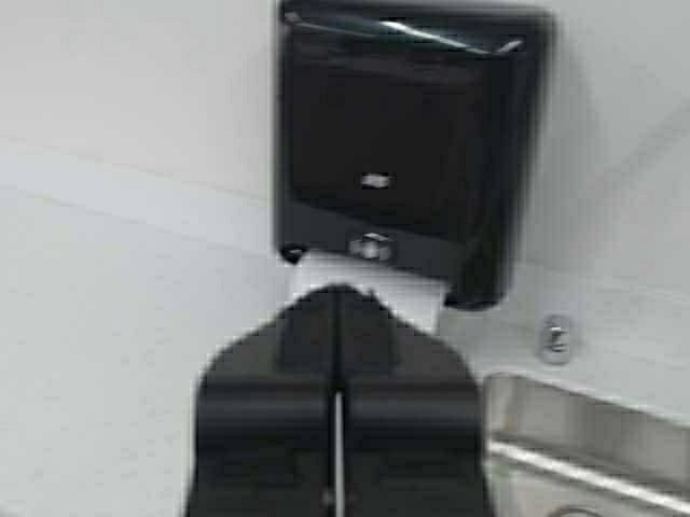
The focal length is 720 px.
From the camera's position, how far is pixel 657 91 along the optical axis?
2.622 ft

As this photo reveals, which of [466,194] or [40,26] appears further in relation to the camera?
[40,26]

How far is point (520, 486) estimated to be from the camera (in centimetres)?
90.6

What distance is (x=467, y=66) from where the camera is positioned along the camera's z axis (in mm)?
704

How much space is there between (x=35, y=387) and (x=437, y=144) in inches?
21.10

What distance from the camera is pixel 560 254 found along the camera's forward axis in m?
0.924

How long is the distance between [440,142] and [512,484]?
45.0 centimetres

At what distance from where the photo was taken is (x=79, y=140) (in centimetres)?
115.7

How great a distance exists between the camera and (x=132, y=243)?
1119mm

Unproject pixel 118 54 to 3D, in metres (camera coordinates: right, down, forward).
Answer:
(-0.339, -0.332, 1.054)

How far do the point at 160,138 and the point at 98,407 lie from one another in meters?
0.464

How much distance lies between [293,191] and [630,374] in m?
0.481

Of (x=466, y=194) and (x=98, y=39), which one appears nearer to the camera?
(x=466, y=194)

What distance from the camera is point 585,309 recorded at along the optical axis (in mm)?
938

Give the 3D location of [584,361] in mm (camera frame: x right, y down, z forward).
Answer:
(305, 106, 924)

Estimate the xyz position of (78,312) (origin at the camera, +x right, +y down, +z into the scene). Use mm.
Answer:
(-362, 45, 961)

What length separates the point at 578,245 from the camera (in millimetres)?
910

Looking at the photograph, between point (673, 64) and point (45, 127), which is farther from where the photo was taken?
point (45, 127)

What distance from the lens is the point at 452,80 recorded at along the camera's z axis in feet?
2.334

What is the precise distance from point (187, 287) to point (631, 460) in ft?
2.064

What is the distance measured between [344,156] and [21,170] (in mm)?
725
